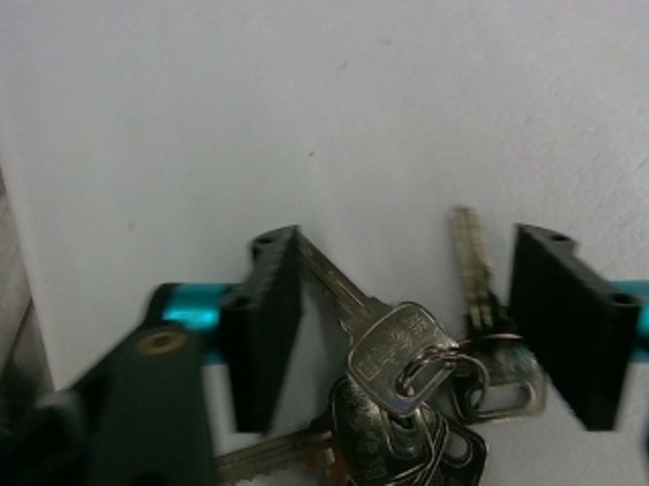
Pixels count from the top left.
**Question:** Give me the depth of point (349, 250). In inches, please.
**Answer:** ~4 in

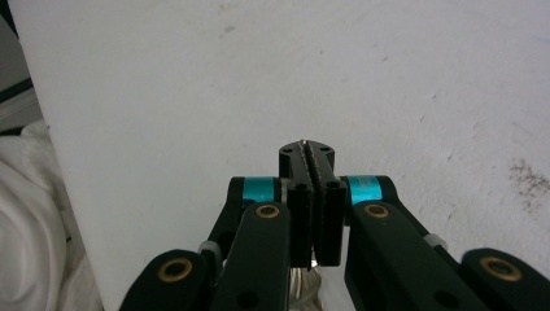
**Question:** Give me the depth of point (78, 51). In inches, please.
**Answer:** ~10 in

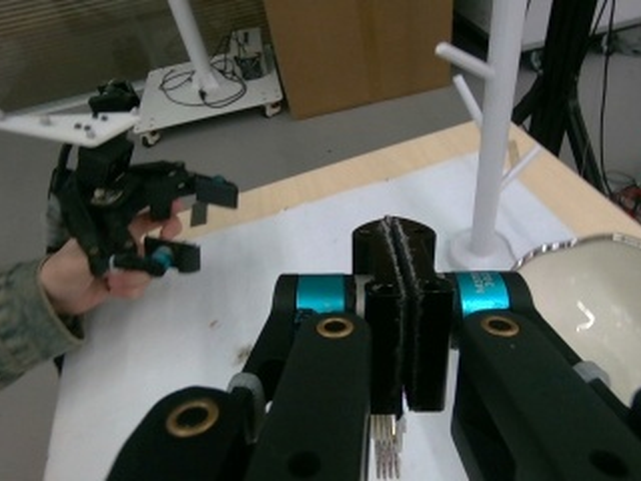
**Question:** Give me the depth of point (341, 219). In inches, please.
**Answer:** ~20 in

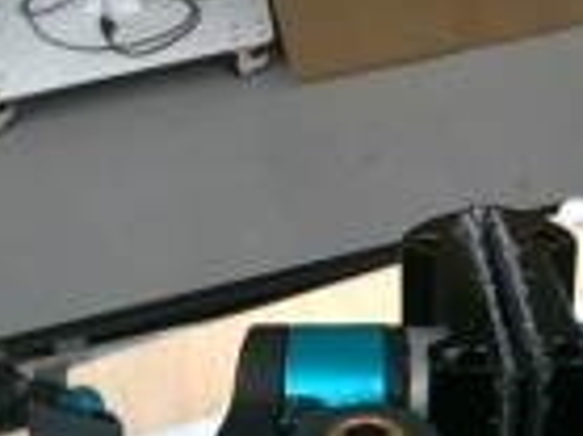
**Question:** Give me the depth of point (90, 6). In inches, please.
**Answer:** ~84 in

